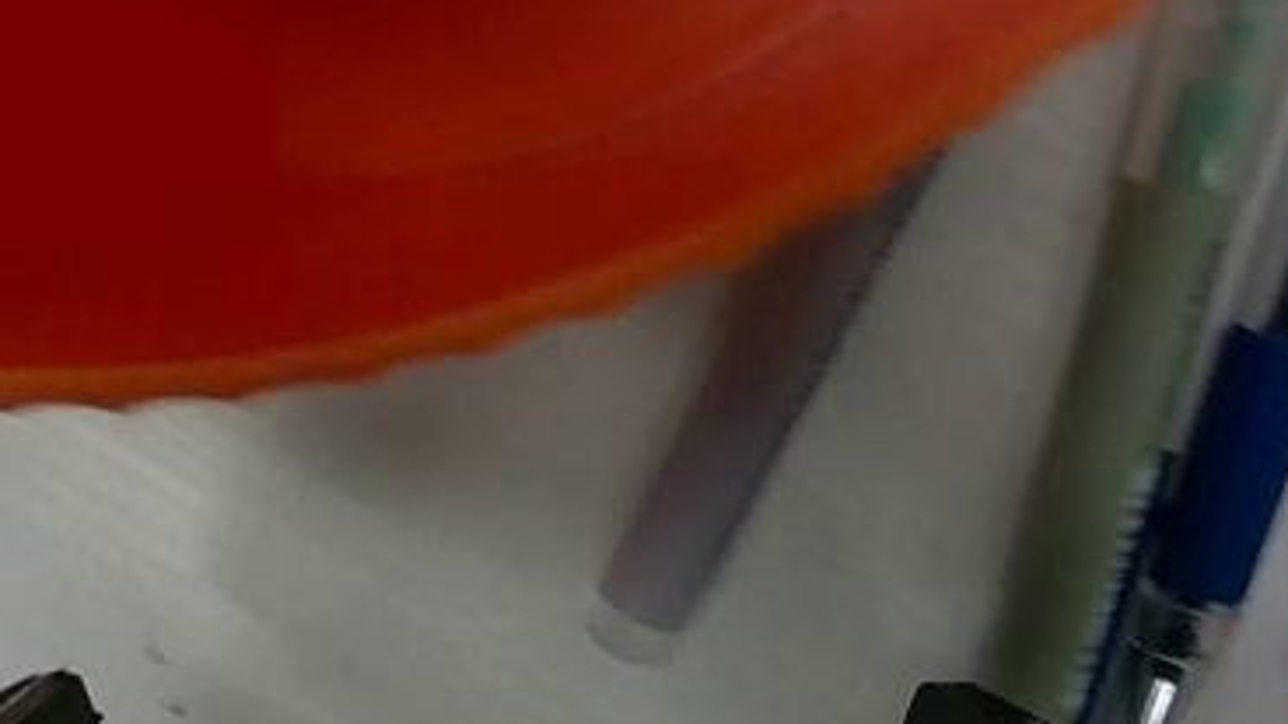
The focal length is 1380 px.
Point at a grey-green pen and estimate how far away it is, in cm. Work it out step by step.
Position in the image: (1181, 176)
Endpoints: (1091, 301), (1203, 331)
Apparent size = √((1203 - 1091)² + (331 - 301)²) = 116 px
Actual size ≈ 1.2 cm
Distance = focal length × actual size / apparent size = 1380 × 1.2 / 116 = 14.3 cm
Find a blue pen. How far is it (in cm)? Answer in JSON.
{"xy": [1275, 358], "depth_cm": 14.0}
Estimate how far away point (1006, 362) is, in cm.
15.0
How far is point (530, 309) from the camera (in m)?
0.062
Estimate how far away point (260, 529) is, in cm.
17.0
